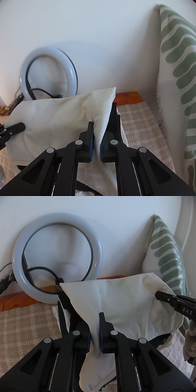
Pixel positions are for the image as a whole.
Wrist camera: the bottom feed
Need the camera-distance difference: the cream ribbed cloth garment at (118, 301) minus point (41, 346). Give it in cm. 11.3
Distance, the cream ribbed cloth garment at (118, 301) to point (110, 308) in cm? 2.3
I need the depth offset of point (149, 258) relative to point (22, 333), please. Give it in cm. 23.2
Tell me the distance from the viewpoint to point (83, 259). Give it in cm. 28.3
